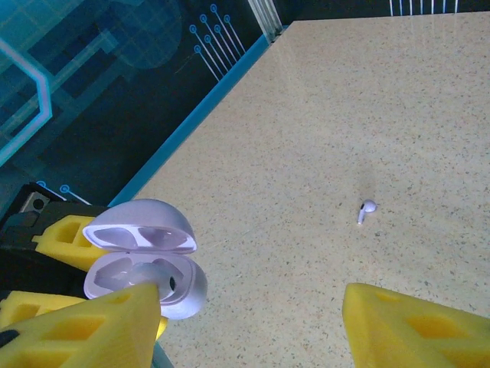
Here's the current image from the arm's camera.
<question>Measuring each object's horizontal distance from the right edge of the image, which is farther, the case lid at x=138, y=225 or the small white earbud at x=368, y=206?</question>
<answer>the case lid</answer>
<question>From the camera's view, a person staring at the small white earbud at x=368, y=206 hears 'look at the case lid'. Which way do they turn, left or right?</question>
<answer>left</answer>
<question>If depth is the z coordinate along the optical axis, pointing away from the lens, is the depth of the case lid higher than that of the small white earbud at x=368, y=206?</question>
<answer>no</answer>
